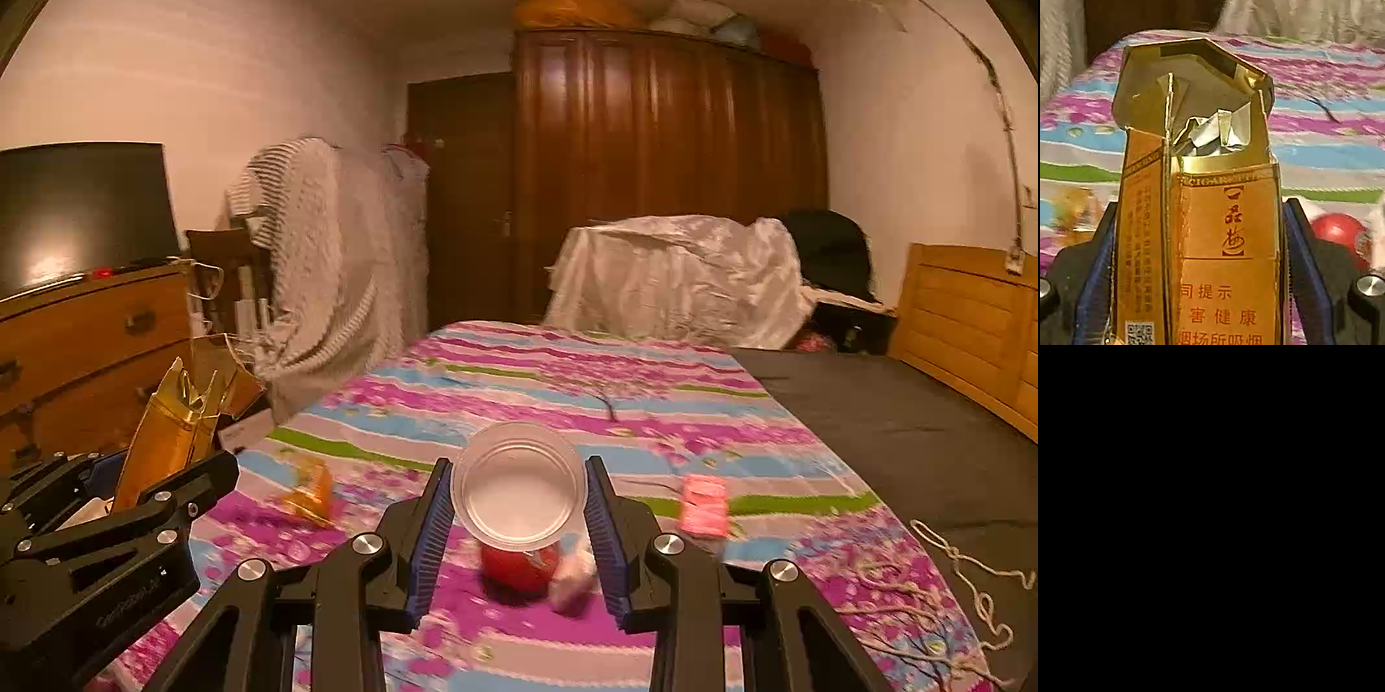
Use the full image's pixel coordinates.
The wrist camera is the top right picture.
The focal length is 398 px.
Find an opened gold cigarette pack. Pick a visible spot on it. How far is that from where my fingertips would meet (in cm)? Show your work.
Where the fingertips would meet: pixel (1204, 224), depth ≈ 13.1 cm
Opened gold cigarette pack: pixel (1201, 240), depth ≈ 10.2 cm
Forward = object depth - fingertip depth = 10.2 - 13.1 = -2.9 cm
Right of the fingertips ≈ -0.1 cm
Down from the fingertips ≈ -0.3 cm
Distance = sqrt(forward^2 + right^2 + down^2) = sqrt((-2.9)^2 + (-0.1)^2 + (-0.3)^2) = 2.9 cm
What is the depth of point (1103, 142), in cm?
62.3
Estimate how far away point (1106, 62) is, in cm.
101.9
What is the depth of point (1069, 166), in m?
0.543
